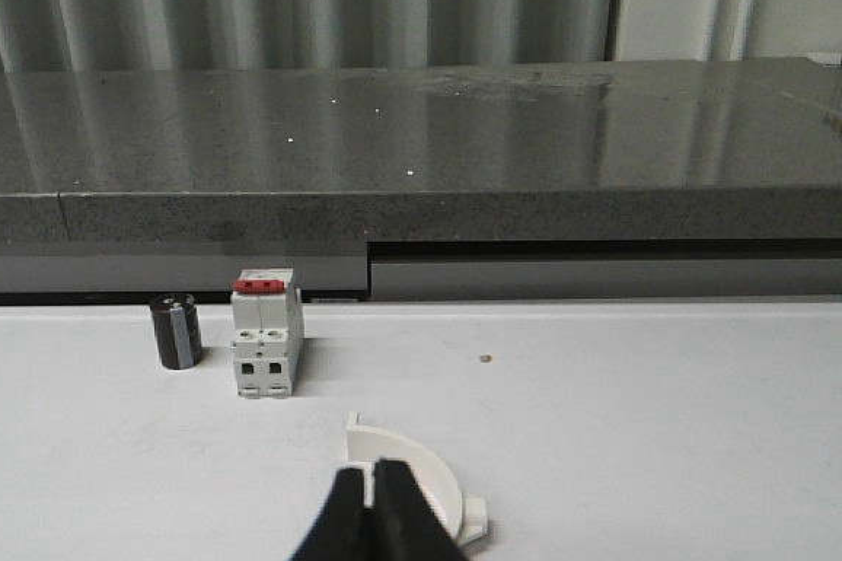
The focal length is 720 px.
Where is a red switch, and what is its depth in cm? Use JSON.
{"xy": [267, 335], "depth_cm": 44.9}
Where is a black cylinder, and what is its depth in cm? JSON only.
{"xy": [176, 330], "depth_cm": 48.3}
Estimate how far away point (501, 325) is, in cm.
54.4
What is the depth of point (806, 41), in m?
1.054
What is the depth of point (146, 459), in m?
0.414
